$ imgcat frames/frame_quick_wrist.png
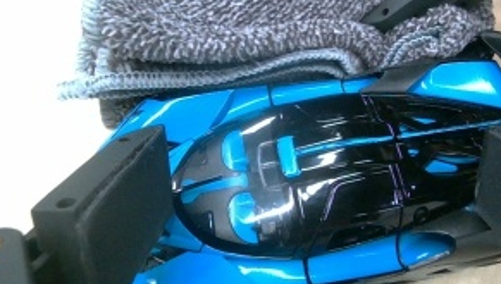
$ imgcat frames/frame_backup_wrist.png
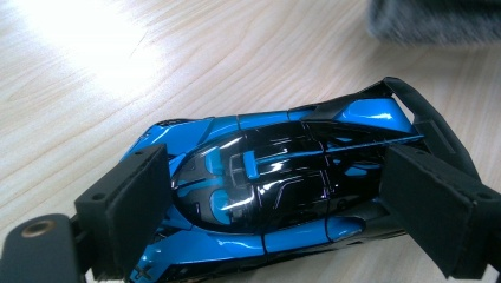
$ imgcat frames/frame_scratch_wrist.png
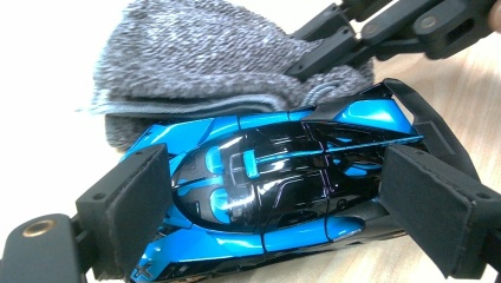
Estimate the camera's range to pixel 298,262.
4.3 inches
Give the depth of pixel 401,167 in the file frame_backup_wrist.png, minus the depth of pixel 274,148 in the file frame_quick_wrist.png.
-0.8 inches
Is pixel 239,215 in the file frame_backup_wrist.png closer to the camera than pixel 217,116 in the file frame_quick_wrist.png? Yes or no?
Yes
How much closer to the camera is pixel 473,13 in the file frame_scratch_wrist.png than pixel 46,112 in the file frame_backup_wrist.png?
1.9 inches
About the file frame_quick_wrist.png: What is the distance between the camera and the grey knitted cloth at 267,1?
4.8 inches
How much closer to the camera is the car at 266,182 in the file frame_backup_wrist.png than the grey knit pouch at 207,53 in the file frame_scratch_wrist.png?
1.2 inches
